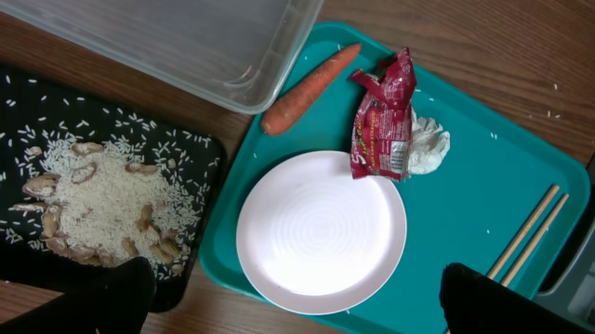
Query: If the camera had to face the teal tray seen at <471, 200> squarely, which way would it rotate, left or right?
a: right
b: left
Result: a
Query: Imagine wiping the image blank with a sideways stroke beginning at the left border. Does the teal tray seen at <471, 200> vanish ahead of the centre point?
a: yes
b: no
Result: b
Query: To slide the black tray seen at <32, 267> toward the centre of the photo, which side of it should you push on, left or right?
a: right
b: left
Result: b
